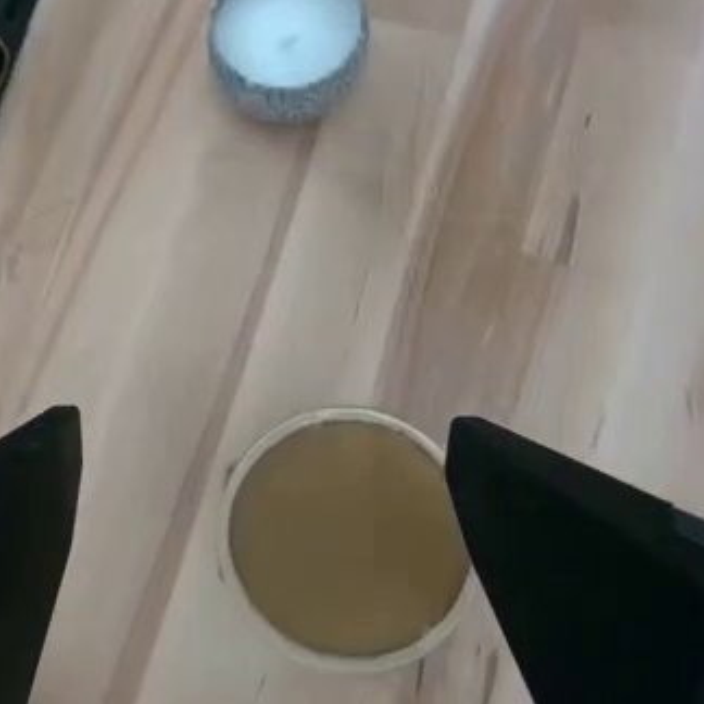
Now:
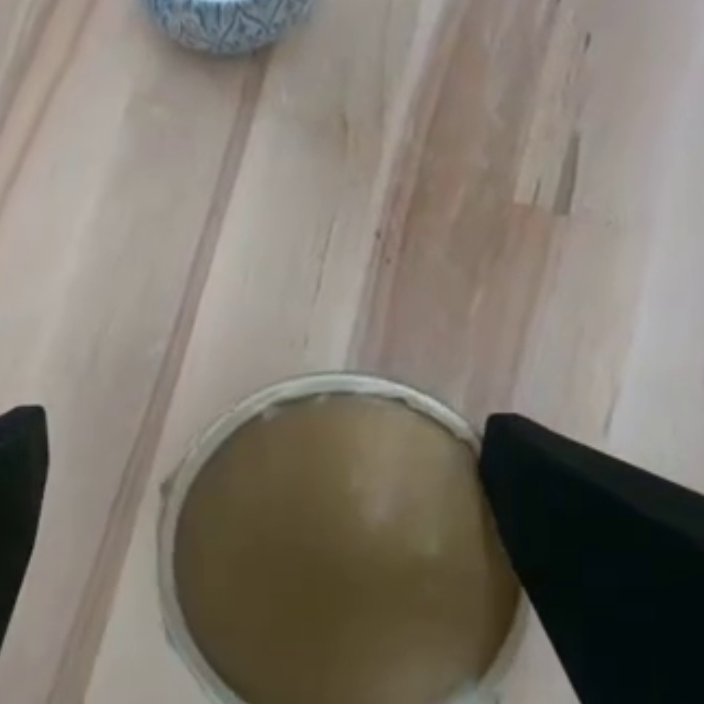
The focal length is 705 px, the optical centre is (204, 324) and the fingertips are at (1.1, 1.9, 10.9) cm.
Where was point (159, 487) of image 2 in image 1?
[224, 470]
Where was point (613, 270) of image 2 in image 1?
[604, 314]
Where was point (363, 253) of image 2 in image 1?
[393, 293]
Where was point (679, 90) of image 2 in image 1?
[665, 164]
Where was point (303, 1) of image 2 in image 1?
[350, 84]
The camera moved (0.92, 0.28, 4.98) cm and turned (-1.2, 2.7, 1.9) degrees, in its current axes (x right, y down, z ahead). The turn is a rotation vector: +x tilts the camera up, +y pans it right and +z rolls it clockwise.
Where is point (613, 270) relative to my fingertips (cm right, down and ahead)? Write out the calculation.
Same point in image 1: (604, 314)
Lens distortion: small
With the camera's turn undone = (604, 314) rotated by (1.2, -2.7, -1.9) degrees = (561, 287)
Shift in x = 561 - 613 = -52 px
Pixels from centre = 561 - 204 = 357 px
Depth = (focal length × move right - pixels from centre × move ahead) / shift = (705 × 0.92 - 357 × 4.98) / (-52) = (648.6 - 1777.86) / (-52) = -1129.26 / (-52) = 21.7 cm
Right of the camera = (x - centre x) × depth / focal length = (613 - 204) × 21.7 / 705 = 12.6 cm
Down from the camera = (y - centre y) × depth / focal length = (270 - 324) × 21.7 / 705 = -1.7 cm
Offset = (right, down, depth) - fingertips = (12.6, -1.7, 21.7) - (1.1, 1.9, 10.9) = (11.5, -3.6, 10.8) cm
Between the fingers? no
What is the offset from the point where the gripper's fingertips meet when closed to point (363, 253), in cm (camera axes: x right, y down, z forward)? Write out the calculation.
Same point in image 1: (393, 293)
Lens distortion: small
With the camera's turn undone = (393, 293) rotated by (1.2, -2.7, -1.9) degrees = (357, 273)
Shift in y = 273 - 253 = 20 px
Pixels from centre = 273 - 324 = -51 px
Depth = (focal length × move down - pixels from centre × move ahead) / shift = (705 × 0.28 - (-51) × 4.98) / 20 = (197.4 - (-253.98)) / 20 = 451.38 / 20 = 22.6 cm
Right of the camera = (x - centre x) × depth / focal length = (363 - 204) × 22.6 / 705 = 5.1 cm
Down from the camera = (y - centre y) × depth / focal length = (253 - 324) × 22.6 / 705 = -2.3 cm
Offset = (right, down, depth) - fingertips = (5.1, -2.3, 22.6) - (1.1, 1.9, 10.9) = (4.0, -4.2, 11.7) cm
Between the fingers? no
